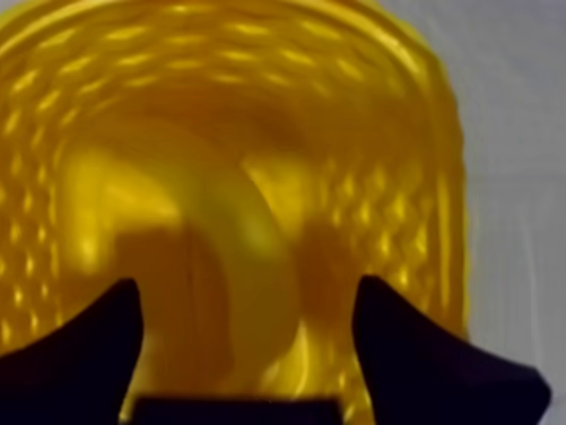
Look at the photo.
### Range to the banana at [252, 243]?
9.0 inches

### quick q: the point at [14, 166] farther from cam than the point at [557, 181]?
no

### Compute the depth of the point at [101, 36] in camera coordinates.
5.9 inches

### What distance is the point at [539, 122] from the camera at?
11.2 inches

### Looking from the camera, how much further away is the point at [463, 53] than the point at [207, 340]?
2.0 inches

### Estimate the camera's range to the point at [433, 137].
6.2 inches

